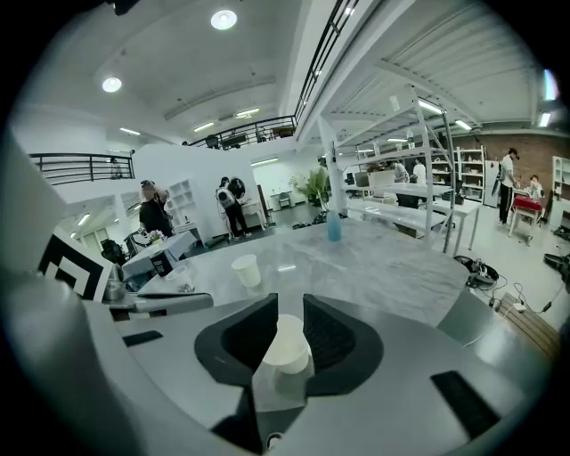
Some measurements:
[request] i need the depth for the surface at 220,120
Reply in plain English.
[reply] Roughly 480.3 centimeters from the viewpoint.
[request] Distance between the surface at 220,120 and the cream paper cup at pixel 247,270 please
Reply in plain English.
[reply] Roughly 745.3 centimeters.
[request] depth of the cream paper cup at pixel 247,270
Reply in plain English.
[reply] 33.4 centimeters or so.
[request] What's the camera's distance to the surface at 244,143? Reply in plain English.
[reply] I'd estimate 459.8 centimeters.
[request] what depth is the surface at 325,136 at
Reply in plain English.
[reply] 247.5 centimeters or so.
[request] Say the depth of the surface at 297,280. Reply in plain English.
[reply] 35.2 centimeters from the camera.
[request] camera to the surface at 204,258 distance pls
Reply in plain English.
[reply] The surface at 204,258 sits about 63.0 centimeters away.
